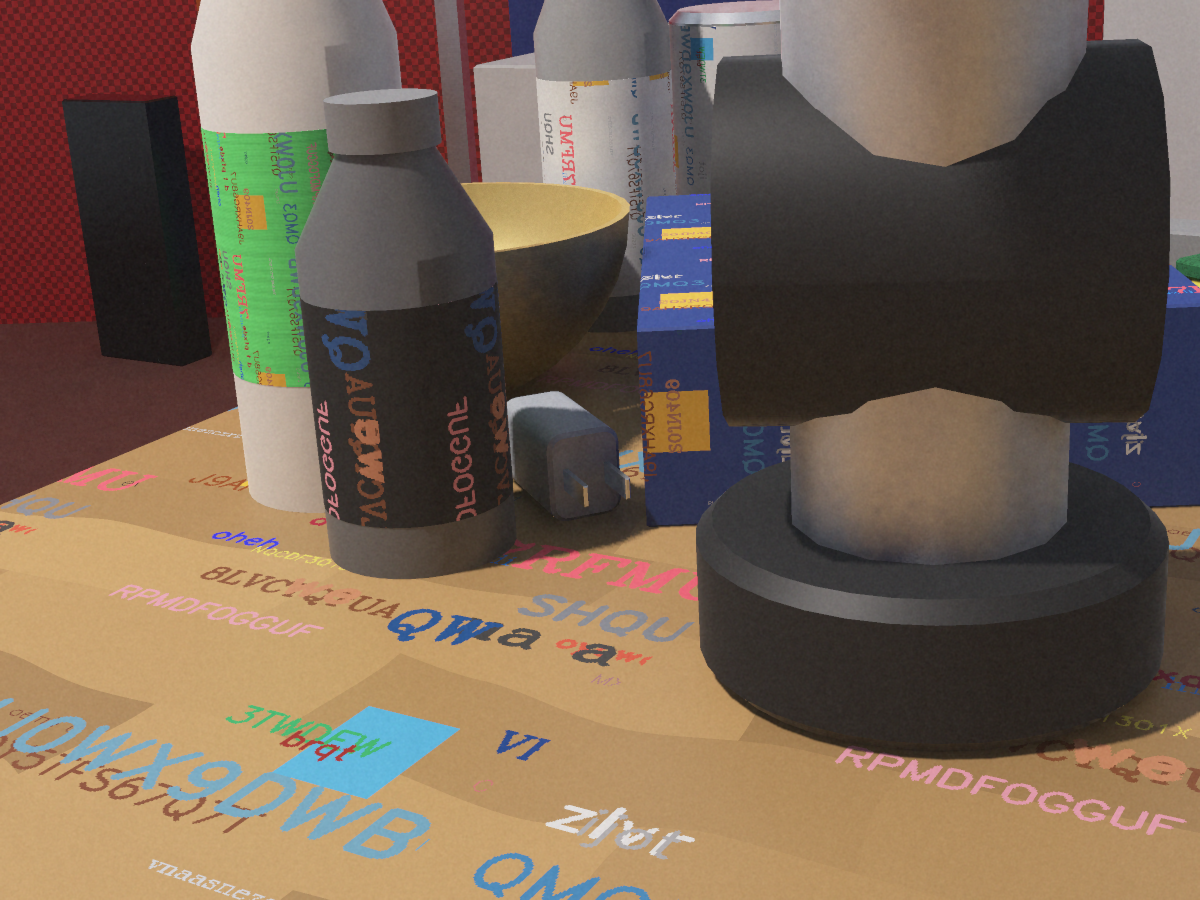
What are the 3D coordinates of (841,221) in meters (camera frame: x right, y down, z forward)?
(0.048, -0.045, 0.336)

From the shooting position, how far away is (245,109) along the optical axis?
1.575 feet

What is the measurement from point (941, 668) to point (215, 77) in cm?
26.9

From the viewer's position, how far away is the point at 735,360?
35.0 centimetres

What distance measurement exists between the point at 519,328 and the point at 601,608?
16.9 centimetres

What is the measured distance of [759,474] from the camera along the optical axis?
0.42 metres

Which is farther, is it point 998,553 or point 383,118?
point 383,118

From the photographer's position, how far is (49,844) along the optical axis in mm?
344

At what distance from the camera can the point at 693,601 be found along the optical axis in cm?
43.9

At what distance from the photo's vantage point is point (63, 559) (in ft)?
1.62

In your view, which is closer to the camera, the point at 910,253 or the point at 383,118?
the point at 910,253

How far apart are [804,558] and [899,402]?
0.04 m

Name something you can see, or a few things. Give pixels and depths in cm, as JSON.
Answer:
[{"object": "bottle", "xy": [404, 348], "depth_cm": 44.3}]

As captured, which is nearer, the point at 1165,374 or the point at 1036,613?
the point at 1036,613

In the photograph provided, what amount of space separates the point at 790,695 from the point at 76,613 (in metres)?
0.20

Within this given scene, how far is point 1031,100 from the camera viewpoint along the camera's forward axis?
0.33 m

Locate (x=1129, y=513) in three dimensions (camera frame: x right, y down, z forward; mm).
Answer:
(120, 14, 386)

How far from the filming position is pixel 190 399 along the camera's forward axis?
3505 millimetres
